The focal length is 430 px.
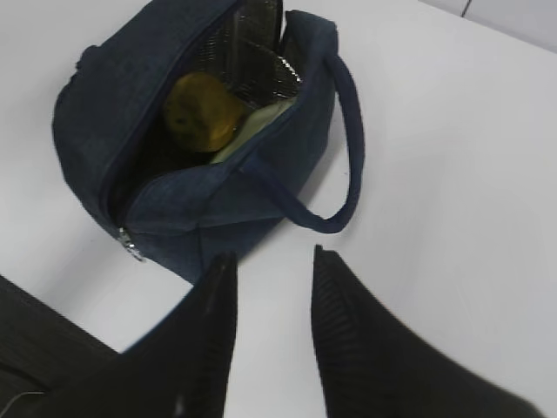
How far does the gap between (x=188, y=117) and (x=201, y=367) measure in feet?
1.109

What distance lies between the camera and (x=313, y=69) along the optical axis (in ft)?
0.998

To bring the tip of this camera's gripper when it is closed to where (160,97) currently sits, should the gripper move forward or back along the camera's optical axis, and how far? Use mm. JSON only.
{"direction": "forward", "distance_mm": 162}

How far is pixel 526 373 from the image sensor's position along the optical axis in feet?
1.205

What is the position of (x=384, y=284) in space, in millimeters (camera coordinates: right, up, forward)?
(99, -87, 410)

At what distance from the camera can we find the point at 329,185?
1.533 feet

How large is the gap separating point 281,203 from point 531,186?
327 millimetres

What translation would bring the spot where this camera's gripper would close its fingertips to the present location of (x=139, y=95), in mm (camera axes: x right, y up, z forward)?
(-91, 89, 159)

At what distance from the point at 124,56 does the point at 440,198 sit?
1.115 ft

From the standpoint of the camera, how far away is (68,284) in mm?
404

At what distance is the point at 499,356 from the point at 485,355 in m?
0.013

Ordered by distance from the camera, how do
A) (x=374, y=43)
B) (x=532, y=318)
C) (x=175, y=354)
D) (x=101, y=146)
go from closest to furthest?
1. (x=175, y=354)
2. (x=101, y=146)
3. (x=532, y=318)
4. (x=374, y=43)

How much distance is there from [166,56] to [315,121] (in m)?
0.114

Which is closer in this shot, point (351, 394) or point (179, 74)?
point (351, 394)

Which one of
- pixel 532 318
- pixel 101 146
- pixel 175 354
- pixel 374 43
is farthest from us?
pixel 374 43

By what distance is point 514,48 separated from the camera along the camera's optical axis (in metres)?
0.573

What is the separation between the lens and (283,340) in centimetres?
38.4

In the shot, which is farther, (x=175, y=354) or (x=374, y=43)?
(x=374, y=43)

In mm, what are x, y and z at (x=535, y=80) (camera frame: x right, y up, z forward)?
(324, 143, 546)

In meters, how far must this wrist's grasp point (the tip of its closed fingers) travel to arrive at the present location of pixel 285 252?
0.307

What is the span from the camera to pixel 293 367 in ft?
1.219

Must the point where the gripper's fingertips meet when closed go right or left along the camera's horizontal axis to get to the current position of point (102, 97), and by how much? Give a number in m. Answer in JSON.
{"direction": "left", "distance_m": 0.114}

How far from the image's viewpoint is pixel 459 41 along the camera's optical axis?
22.75 inches

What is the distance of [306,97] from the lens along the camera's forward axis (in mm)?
293

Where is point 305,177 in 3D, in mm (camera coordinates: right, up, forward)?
(22, 14, 366)

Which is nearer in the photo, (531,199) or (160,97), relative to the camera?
(160,97)

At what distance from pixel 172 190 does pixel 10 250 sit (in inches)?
9.64
